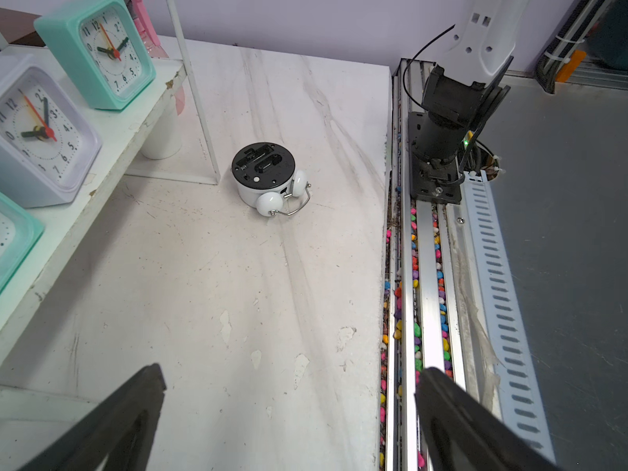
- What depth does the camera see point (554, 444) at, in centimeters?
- 26.2 centimeters.
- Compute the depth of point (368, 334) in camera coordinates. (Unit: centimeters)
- 29.9 centimeters.
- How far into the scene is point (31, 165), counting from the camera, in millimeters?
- 132 millimeters.
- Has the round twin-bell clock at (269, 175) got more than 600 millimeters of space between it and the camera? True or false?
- False.
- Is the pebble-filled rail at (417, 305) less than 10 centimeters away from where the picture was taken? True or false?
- False.
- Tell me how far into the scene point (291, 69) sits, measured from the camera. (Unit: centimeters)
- 58.8 centimeters.
